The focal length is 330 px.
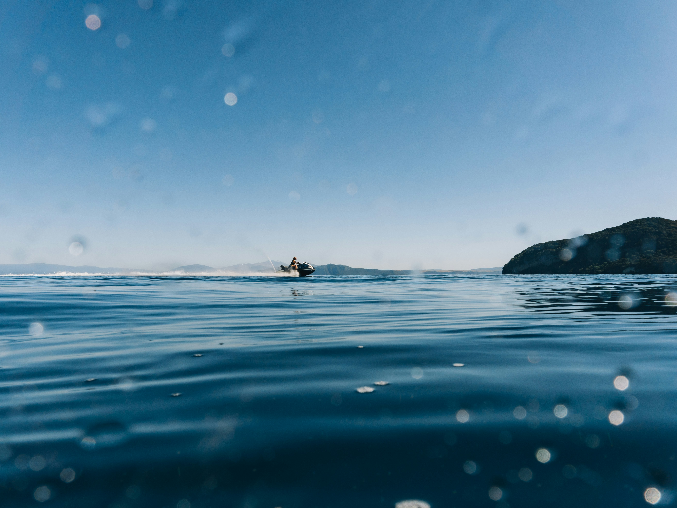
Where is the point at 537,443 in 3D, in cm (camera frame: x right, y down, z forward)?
(156, 150, 262)

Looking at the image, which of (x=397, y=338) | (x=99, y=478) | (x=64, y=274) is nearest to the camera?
(x=99, y=478)

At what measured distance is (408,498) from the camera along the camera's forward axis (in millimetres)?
1971

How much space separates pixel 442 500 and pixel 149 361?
4.68m

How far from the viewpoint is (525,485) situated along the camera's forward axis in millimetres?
2113

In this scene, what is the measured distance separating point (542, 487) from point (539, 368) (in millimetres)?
2962

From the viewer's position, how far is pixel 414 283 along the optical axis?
33.0m

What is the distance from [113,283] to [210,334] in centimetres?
2542

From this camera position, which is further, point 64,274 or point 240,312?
point 64,274

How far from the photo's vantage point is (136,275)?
2494 inches

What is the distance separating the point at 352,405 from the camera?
3387 millimetres

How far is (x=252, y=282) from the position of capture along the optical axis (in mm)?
34190

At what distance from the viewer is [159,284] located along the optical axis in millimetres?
27550

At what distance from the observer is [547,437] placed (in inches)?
106

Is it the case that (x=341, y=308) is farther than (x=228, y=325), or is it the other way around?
(x=341, y=308)

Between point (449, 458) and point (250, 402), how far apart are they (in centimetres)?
204

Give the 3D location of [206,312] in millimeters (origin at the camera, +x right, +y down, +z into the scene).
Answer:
(-4445, 1993, 10853)

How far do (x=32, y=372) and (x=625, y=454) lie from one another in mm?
6768

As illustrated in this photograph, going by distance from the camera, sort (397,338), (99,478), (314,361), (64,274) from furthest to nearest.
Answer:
(64,274)
(397,338)
(314,361)
(99,478)

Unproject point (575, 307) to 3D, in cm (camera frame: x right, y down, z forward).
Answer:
(885, 204, 1253)

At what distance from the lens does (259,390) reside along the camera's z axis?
3.78m

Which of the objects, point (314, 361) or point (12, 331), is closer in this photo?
point (314, 361)

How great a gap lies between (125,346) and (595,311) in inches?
533
